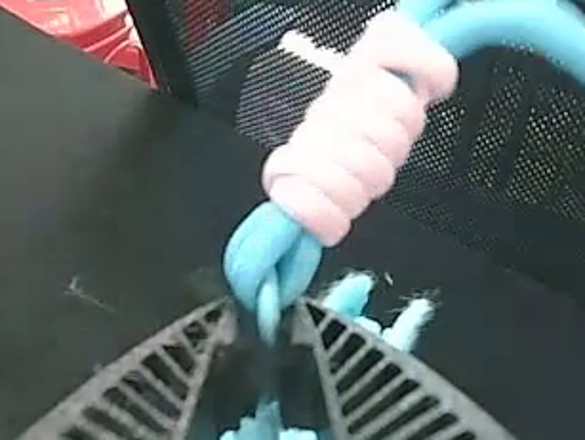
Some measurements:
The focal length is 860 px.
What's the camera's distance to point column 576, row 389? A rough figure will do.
Roughly 0.43 meters
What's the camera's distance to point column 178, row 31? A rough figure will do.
Roughly 0.57 meters
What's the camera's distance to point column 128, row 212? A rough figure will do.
Roughly 0.50 meters
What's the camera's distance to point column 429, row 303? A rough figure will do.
Roughly 0.46 meters
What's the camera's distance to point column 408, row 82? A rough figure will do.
Roughly 0.16 meters
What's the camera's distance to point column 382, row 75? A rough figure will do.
Roughly 0.16 meters
